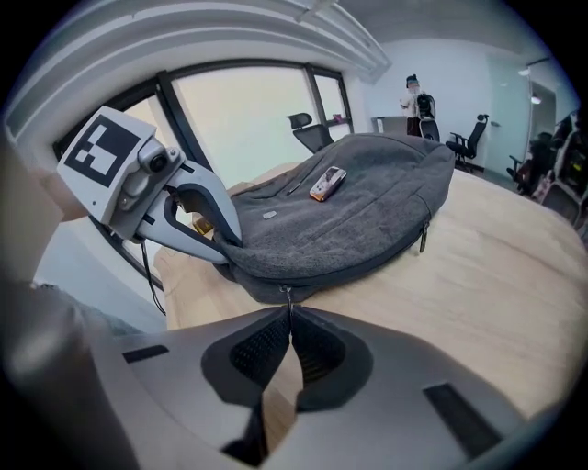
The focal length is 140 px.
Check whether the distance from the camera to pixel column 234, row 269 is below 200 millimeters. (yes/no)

yes

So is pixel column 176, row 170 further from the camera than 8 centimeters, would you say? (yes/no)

yes

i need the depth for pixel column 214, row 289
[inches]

The depth is 7.9 inches.

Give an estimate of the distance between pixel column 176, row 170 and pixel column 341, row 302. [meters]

Roughly 0.222 meters.

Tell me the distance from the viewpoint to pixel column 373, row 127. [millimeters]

The camera is 2046 millimeters from pixel column 373, row 127.

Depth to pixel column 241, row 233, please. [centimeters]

I'd estimate 15.1 centimeters.

